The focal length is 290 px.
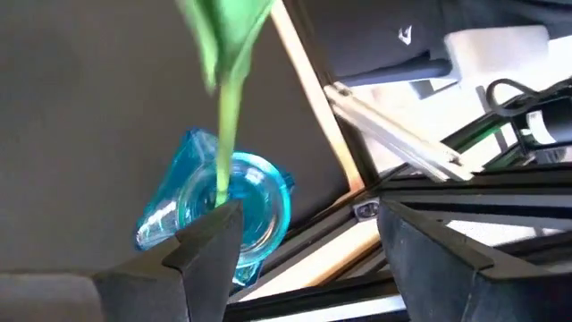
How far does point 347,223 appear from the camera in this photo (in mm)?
247

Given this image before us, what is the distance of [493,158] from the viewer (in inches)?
13.09

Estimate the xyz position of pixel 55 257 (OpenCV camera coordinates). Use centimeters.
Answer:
(-15.1, 6.1, 18.7)

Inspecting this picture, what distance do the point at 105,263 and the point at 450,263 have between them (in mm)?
213

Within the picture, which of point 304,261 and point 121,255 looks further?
point 304,261

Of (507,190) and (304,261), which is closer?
(507,190)

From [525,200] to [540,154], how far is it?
265mm

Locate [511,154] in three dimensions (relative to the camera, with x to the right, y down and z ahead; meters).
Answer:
(0.260, -0.011, 0.333)

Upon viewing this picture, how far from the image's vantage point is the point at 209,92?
237 mm

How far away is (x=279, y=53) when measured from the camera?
26.4cm

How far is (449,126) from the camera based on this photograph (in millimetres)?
333

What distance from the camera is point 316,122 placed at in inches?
10.62

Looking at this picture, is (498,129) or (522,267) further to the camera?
(498,129)

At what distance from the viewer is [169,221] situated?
138 mm

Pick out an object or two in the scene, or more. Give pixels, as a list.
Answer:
- blue vase [257,207]

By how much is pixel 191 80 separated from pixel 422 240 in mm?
212

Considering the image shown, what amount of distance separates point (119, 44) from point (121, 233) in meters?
0.139

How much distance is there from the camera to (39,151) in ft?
0.623
